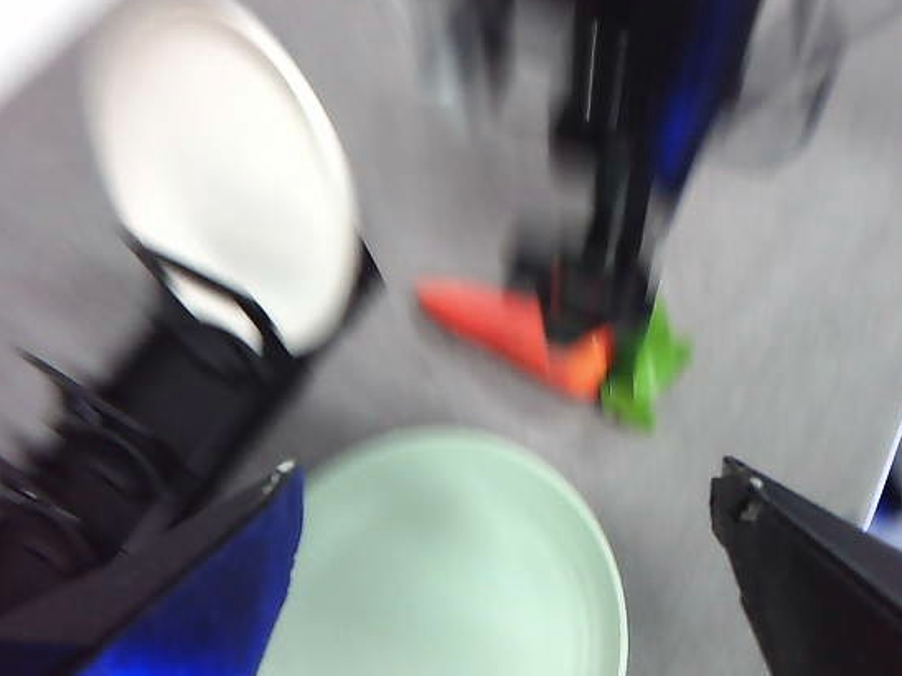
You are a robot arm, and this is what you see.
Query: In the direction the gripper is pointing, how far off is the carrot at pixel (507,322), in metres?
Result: 0.298
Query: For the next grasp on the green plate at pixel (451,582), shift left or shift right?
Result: left
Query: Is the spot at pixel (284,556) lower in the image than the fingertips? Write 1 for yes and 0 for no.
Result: 1
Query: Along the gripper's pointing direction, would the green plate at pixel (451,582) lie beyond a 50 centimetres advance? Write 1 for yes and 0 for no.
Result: 0
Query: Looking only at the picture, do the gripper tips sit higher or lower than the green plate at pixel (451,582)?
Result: higher
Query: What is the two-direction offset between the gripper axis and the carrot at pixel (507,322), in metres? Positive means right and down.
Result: -0.002, 0.075
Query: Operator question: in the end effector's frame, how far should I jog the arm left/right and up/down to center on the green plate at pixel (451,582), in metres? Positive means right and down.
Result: -0.031, 0.187
